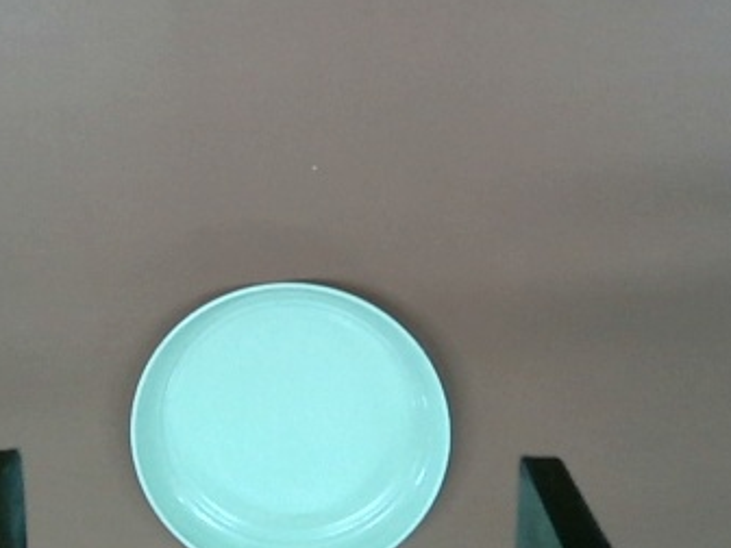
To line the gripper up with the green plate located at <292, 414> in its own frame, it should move 1.2 cm to the left and 14.1 cm down.
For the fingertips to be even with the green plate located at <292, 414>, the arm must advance 36.4 cm.
